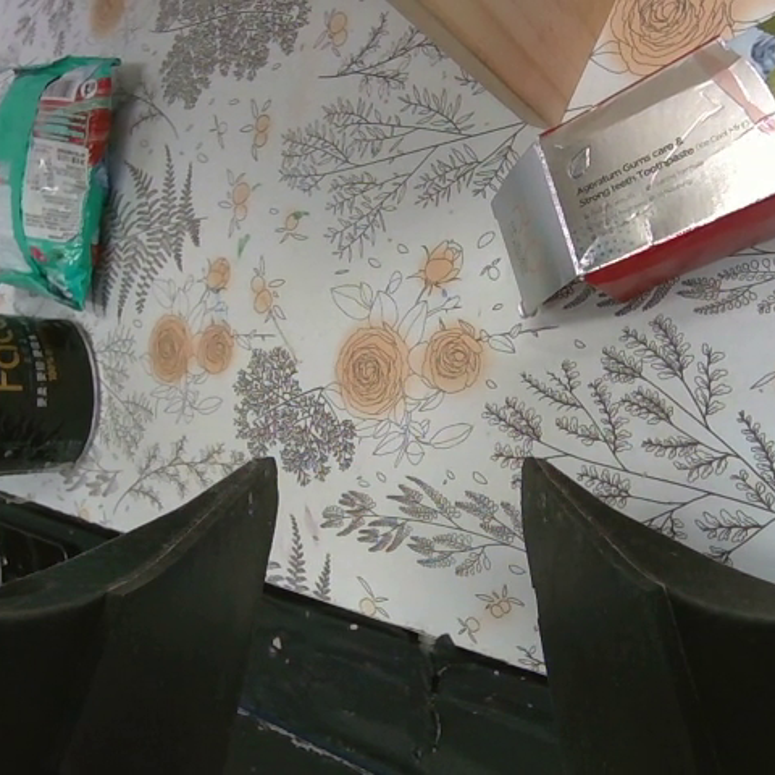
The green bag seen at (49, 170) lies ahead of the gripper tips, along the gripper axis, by ten inches.
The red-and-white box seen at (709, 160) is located five inches from the end effector's fingertips.
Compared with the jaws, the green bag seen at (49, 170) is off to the left.
